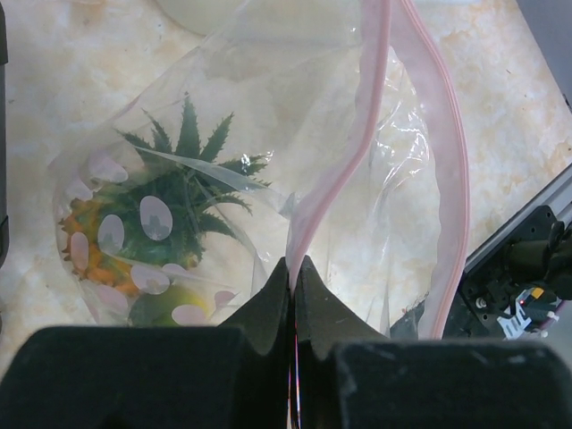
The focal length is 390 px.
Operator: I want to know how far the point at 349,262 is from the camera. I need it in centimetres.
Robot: 44.3 centimetres
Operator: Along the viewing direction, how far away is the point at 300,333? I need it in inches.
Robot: 3.2 inches
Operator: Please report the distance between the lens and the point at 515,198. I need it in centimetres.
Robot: 53.2 centimetres
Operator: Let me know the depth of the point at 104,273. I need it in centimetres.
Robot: 34.2 centimetres
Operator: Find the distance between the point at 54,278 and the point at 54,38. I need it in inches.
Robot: 8.6 inches
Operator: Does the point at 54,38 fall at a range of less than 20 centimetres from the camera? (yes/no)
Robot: no
